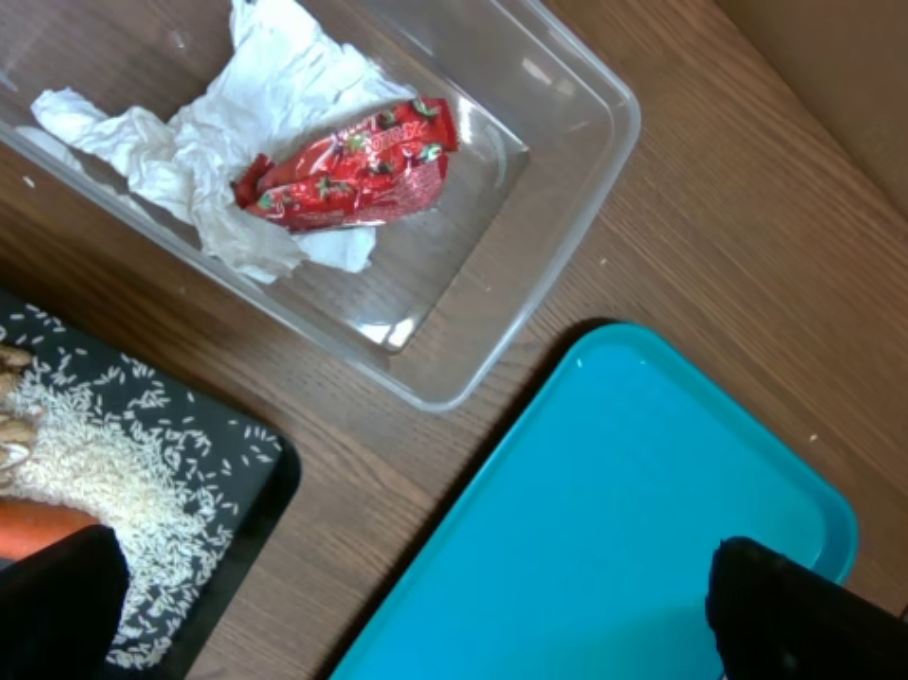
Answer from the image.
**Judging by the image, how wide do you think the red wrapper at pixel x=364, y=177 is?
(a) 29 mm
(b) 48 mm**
(b) 48 mm

